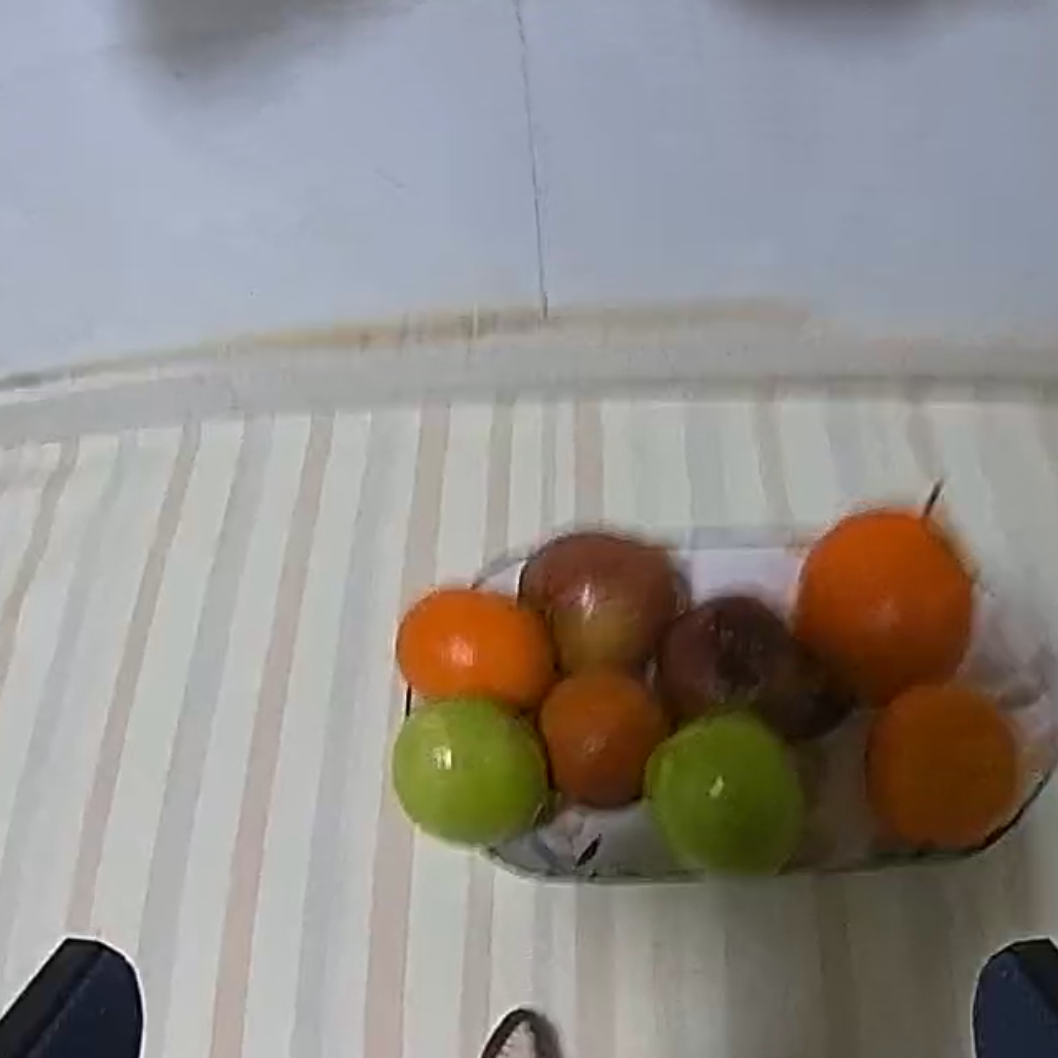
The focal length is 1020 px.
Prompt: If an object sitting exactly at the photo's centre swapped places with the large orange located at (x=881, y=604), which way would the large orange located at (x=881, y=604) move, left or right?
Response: left

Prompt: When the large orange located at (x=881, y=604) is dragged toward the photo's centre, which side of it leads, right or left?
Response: left

